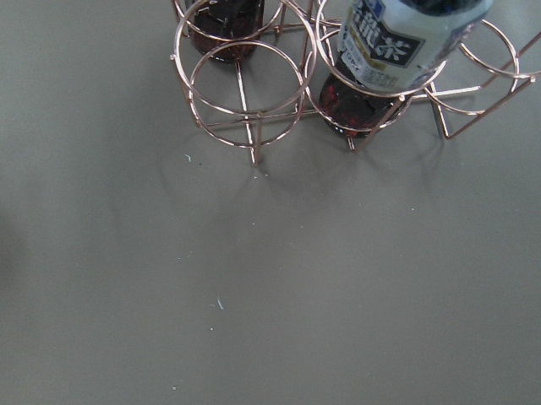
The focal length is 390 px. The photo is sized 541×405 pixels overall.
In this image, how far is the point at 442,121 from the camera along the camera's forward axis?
0.367 metres

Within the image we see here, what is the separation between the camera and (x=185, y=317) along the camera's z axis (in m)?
0.323

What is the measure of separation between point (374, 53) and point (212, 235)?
0.194m

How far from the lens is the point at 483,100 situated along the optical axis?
0.375 m

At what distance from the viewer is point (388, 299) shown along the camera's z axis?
1.102ft

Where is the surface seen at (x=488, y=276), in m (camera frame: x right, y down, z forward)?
(0.191, 0.063, 0.345)

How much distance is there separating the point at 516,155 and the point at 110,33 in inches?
15.57

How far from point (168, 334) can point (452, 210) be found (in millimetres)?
268

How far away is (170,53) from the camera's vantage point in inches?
14.34

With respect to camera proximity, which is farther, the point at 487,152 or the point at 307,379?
the point at 487,152

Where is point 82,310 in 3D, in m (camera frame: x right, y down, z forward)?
(-0.153, 0.086, 0.319)

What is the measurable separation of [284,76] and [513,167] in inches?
9.02

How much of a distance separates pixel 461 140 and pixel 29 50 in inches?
16.00

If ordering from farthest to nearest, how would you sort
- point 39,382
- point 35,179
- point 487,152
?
point 487,152 > point 35,179 > point 39,382

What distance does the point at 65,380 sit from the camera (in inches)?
12.17

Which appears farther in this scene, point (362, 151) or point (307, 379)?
point (362, 151)

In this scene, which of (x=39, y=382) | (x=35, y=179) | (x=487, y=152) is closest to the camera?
(x=39, y=382)

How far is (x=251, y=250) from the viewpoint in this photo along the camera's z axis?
33.6 centimetres

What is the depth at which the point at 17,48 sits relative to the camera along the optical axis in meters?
0.356

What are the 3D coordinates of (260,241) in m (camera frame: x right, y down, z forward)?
(-0.009, 0.032, 0.338)

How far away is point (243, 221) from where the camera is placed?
340 mm

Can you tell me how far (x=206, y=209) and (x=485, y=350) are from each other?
0.266 metres
